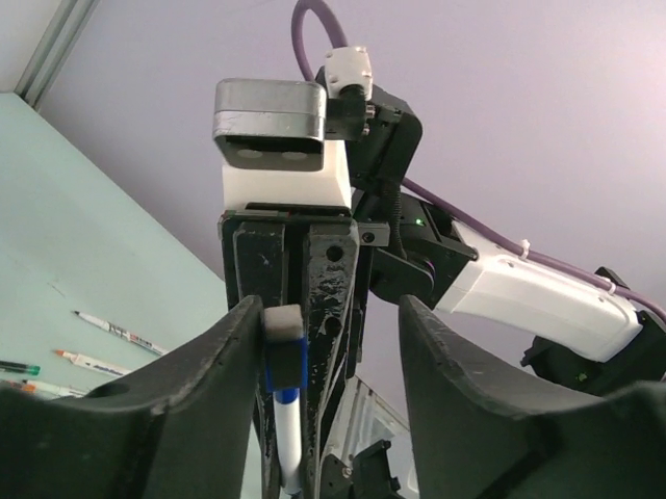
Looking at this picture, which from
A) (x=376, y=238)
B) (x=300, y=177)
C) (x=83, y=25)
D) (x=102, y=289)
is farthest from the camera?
(x=83, y=25)

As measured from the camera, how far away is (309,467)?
184 millimetres

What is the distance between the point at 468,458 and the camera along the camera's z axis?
0.260 feet

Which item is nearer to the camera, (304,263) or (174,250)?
(304,263)

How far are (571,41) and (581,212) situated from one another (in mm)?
252

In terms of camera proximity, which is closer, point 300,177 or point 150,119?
point 300,177

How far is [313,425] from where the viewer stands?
19.1 cm

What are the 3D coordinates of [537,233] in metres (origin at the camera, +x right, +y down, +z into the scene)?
(0.329, -0.026, 0.715)

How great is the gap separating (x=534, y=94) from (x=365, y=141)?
50.7 centimetres

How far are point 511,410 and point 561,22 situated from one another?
2.316 ft

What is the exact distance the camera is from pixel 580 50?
0.616m

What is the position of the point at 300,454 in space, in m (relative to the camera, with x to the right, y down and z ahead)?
(-0.013, 0.080, 0.173)

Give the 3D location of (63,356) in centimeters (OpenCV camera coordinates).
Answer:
(-28.9, 11.5, 48.1)

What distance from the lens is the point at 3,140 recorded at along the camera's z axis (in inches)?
24.96

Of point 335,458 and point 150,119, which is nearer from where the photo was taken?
point 335,458

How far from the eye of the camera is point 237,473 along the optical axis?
0.389 ft

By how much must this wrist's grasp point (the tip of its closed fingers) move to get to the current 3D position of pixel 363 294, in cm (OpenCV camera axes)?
(1.7, 0.6, 8.7)

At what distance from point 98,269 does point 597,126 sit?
0.732 metres

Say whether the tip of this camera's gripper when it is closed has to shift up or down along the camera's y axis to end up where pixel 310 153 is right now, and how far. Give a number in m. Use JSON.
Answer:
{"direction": "up", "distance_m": 0.055}

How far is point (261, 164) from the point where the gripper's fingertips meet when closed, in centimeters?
6.8

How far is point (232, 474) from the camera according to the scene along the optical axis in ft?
0.372

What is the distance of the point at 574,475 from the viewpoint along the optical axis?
0.165ft

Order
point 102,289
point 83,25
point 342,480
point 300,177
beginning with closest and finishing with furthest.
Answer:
point 300,177 → point 102,289 → point 342,480 → point 83,25

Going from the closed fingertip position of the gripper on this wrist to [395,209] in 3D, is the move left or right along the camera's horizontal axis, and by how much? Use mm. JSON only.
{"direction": "right", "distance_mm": 40}

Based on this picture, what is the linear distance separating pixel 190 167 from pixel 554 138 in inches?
23.03

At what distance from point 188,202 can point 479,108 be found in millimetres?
506

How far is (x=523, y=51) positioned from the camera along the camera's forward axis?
2.062ft
